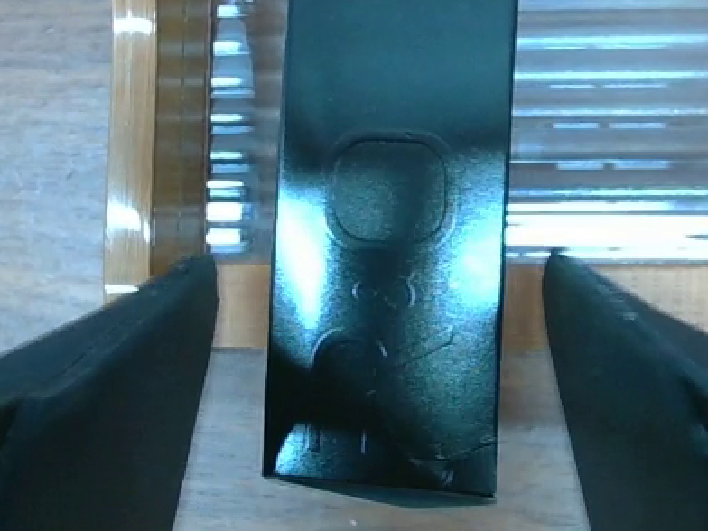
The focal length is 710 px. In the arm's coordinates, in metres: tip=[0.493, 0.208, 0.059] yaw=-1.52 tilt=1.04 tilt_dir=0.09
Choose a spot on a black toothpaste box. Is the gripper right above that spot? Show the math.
Black toothpaste box: at (389, 210)
Going straight down, the gripper lands at: (378, 270)
Offset right in the image ~ 0.004 m
Offset up in the image ~ 0.009 m
Image right, in the arm's axes = (cos(yaw), sin(yaw)) = (cos(-1.52), sin(-1.52)) = (0.051, -0.999)
Image up, in the arm's axes = (-sin(yaw), cos(yaw)) = (0.999, 0.051)
Move = offset right * image right + offset up * image up = 0.004 * (0.051, -0.999) + 0.009 * (0.999, 0.051) = (0.009, -0.004) m
Goal = tip + move = (0.493, 0.208) + (0.009, -0.004) = (0.502, 0.204) m
Distance to move = sqrt(0.009**2 + (-0.004)**2) = 0.010 m
Lined up (within 0.02 m)? 0.010 < 0.02, so yes
